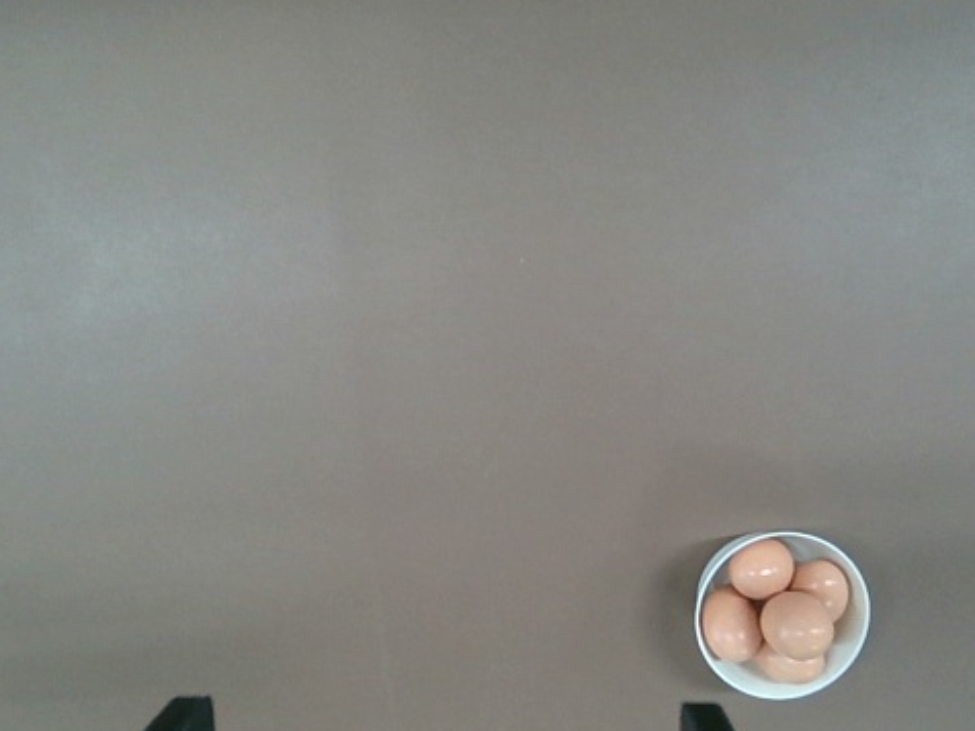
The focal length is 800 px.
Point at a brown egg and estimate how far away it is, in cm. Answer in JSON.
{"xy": [762, 566], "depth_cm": 52.5}
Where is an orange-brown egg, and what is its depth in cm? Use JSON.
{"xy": [795, 621], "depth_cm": 50.9}
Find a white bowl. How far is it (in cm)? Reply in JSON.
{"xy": [851, 631], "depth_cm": 54.0}
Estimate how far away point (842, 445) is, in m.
0.56
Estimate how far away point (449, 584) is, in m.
0.58
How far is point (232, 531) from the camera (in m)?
0.58
